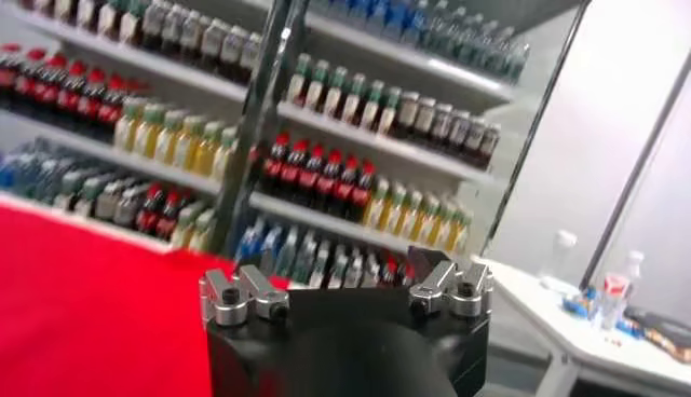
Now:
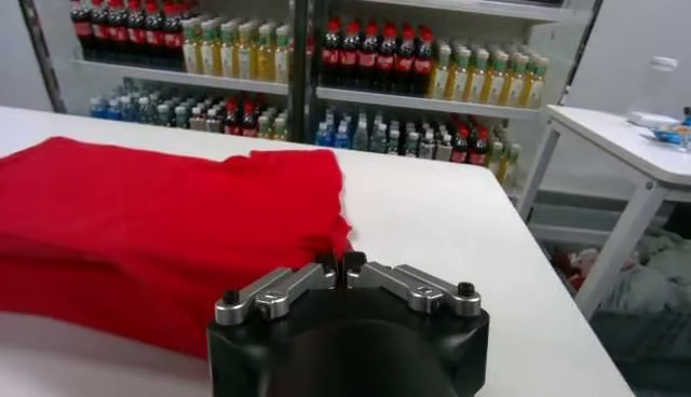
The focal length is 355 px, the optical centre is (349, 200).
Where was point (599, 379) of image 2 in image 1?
out of view
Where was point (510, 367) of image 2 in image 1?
out of view
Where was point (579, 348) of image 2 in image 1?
out of view
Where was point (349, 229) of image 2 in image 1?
hidden
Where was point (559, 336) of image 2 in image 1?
out of view
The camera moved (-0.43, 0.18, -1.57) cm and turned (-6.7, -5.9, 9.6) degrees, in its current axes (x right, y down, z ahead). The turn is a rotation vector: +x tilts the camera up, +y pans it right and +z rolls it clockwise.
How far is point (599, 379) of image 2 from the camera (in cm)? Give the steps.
Same point in image 1: out of view, so can't triangulate
Estimated depth ≈ 29.3 cm
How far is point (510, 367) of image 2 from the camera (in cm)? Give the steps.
Same point in image 1: out of view, so can't triangulate
Estimated depth ≈ 29.8 cm
